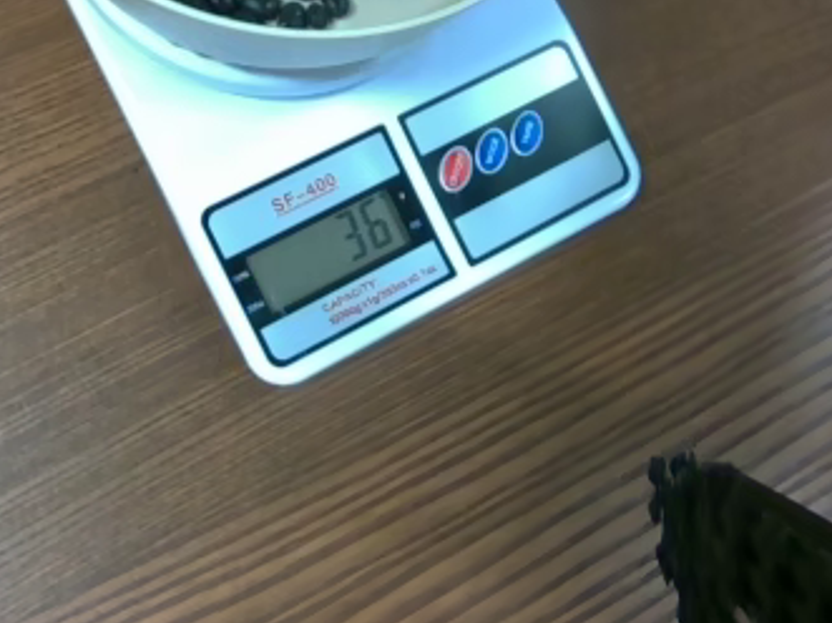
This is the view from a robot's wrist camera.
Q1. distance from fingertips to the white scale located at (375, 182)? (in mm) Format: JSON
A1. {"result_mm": 178}

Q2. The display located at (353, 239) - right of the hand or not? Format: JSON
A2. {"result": true}

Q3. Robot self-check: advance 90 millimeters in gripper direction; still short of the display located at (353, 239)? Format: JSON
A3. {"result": true}

